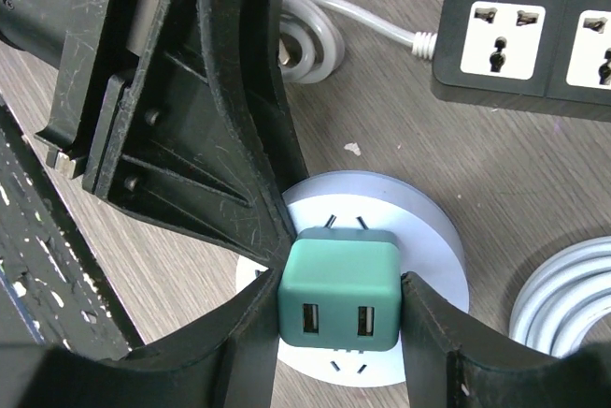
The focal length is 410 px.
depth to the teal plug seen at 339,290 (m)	0.12
